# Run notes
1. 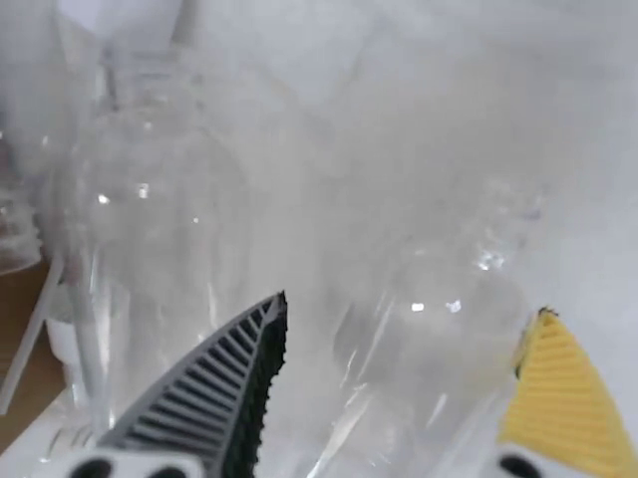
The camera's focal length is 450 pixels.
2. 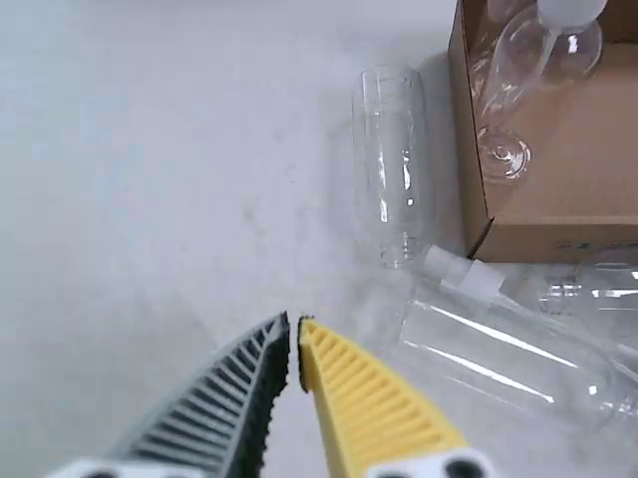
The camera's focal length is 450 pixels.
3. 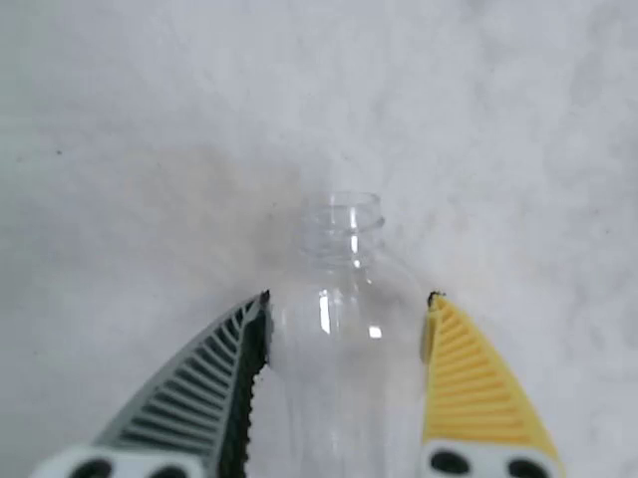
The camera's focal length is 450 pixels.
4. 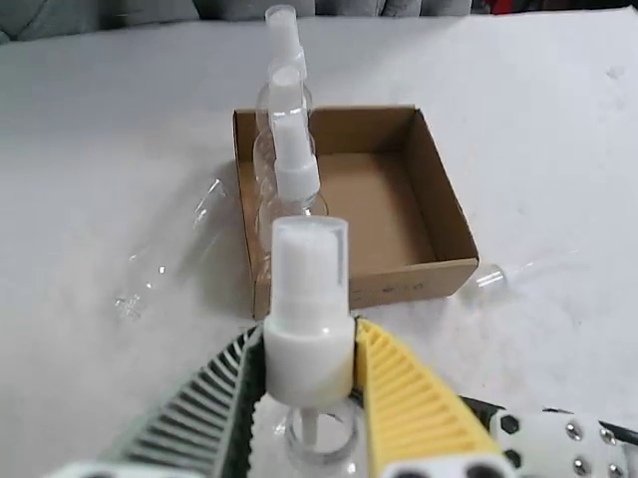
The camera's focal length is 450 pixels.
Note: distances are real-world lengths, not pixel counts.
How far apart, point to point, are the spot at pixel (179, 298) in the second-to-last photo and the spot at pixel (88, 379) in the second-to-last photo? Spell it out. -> Forty-two millimetres.
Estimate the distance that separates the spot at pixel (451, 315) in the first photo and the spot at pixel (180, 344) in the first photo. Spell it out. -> Ninety-three millimetres.
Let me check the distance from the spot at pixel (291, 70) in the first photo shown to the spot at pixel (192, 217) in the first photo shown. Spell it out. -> Fifty-four millimetres.
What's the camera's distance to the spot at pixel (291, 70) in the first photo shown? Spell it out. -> One hundred twenty millimetres.
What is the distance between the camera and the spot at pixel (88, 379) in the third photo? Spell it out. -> One hundred forty-five millimetres.
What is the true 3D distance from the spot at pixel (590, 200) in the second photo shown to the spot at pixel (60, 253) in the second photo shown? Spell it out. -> Two hundred ninety-five millimetres.
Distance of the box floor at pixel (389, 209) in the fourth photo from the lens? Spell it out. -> Three hundred seventy-nine millimetres.
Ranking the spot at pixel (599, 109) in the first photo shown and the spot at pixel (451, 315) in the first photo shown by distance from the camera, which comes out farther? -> The spot at pixel (451, 315) in the first photo shown.
